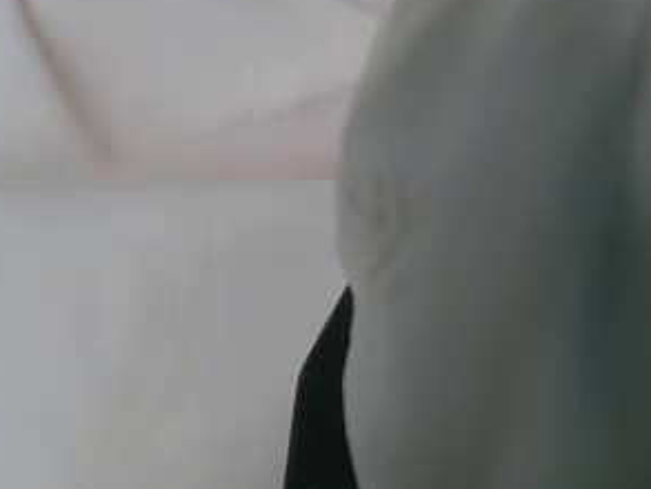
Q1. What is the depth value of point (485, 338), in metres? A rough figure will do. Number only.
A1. 0.08

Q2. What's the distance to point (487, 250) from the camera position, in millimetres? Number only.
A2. 82

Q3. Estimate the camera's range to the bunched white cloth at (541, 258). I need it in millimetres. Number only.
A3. 81

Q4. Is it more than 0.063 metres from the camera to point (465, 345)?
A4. yep

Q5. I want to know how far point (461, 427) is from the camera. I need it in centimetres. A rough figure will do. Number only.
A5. 8

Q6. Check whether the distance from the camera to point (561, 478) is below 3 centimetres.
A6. nope

